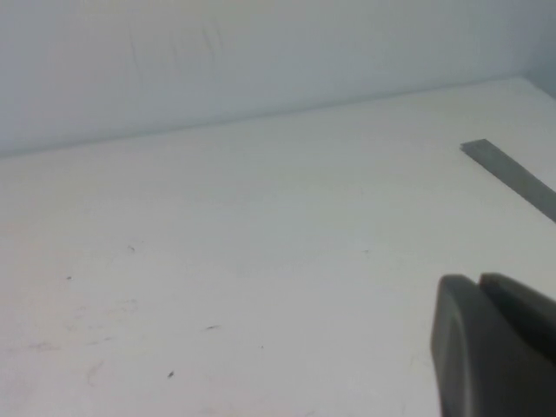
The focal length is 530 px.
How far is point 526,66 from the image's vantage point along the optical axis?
821mm

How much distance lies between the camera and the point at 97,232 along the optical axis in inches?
22.72

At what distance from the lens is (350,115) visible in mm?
770

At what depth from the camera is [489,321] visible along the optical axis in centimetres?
9.3

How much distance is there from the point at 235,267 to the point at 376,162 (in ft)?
0.801

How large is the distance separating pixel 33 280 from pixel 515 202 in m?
0.481

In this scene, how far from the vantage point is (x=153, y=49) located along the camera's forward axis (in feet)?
2.226

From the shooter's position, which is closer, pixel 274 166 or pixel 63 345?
pixel 63 345

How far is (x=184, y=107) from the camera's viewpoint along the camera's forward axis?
73.6cm

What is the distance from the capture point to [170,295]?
0.473 metres

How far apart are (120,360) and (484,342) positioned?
0.372 m

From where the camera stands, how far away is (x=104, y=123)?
72.6 centimetres

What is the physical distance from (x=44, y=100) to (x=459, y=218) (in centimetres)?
53.1

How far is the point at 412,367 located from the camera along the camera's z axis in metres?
0.375

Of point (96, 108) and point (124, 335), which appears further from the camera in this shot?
point (96, 108)

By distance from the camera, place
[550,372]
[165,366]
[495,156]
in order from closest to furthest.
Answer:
[550,372] < [165,366] < [495,156]

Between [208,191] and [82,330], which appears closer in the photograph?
[82,330]

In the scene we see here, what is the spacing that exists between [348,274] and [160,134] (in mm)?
418

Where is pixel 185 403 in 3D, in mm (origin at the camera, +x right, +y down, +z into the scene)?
(-64, 129, 371)

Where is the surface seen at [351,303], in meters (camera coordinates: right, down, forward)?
(0.062, 0.070, 0.438)

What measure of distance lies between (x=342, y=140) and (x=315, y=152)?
0.046m

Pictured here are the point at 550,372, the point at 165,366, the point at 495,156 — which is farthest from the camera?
the point at 495,156

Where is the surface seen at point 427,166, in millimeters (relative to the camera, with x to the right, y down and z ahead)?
(176, -62, 615)
